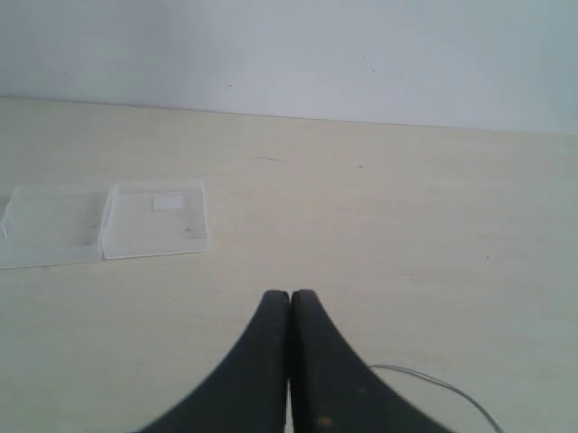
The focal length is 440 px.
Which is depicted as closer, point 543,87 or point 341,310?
point 341,310

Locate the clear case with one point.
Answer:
[153,218]

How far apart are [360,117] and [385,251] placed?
0.310 m

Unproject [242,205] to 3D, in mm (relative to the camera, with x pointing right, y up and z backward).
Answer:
(-48, -6, -478)

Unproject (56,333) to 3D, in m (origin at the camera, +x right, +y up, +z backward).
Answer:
(-0.168, -0.098, -0.327)

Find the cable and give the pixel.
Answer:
[443, 385]

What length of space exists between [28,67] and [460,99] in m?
0.643

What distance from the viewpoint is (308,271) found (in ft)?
1.295

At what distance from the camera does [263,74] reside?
653 mm

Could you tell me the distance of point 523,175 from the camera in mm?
569

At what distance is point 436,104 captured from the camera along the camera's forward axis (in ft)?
2.165

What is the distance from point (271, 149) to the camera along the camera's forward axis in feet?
1.934

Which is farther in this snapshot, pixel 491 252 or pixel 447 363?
pixel 491 252

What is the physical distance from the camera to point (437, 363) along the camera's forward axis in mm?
324

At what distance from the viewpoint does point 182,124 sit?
2.106 feet

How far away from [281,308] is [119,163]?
0.483 meters

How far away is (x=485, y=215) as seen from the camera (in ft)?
1.599

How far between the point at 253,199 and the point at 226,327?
0.580ft

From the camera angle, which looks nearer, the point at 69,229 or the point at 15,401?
the point at 15,401
